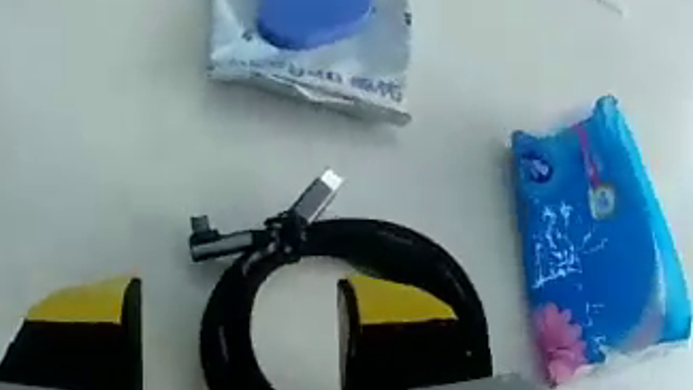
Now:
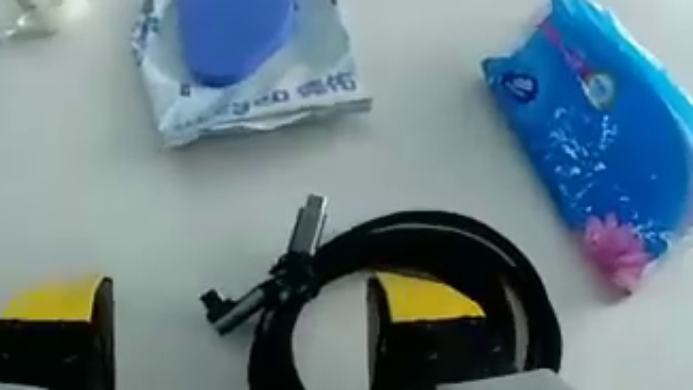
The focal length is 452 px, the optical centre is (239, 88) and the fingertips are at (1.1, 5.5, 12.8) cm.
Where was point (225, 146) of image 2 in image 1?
[264, 99]
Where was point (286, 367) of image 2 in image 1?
[244, 320]
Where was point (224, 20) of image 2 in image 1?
out of view
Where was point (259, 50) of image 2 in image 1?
[326, 30]
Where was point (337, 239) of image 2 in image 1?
[335, 221]
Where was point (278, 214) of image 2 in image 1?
[289, 177]
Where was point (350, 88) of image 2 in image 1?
[396, 99]
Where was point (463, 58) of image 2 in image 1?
[498, 122]
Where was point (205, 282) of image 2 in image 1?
[200, 208]
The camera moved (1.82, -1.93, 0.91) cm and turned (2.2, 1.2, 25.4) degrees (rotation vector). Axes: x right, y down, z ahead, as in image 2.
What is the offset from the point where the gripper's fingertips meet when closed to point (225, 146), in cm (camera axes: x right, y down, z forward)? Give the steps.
Same point in image 1: (264, 99)
Lens distortion: small
Corrected for the turn = (264, 99) rotated by (-2.2, -1.2, -25.4) degrees = (261, 106)
Shift in y = 106 - 146 = -40 px
Pixels from centre = 106 - 88 = 18 px
Depth = (focal length * move down - pixels from centre * move ahead) / shift = (452 * (-1.93) - 18 * 0.91) / (-40) = (-872.36 - 16.38) / (-40) = -888.74 / (-40) = 22.2 cm
Right of the camera = (x - centre x) * depth / focal length = (225 - 239) * 22.2 / 452 = -0.7 cm
Down from the camera = (y - centre y) * depth / focal length = (146 - 88) * 22.2 / 452 = 2.8 cm
From the fingertips = (right, down, depth) - fingertips = (-0.7, 2.8, 22.2) - (1.1, 5.5, 12.8) = (-1.8, -2.7, 9.4) cm
Would the fingertips close on that exact spot? no
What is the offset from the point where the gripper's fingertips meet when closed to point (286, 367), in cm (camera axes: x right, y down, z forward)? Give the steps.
Same point in image 1: (244, 320)
Lens distortion: too large to triangulate
Depth by eye ≈ 13.3 cm
Right of the camera ≈ 1.6 cm
Down from the camera ≈ 9.6 cm
From the fingertips = (right, down, depth) - fingertips = (1.6, 9.6, 13.3) - (1.1, 5.5, 12.8) = (0.5, 4.1, 0.5) cm
Would the fingertips close on that exact spot? no
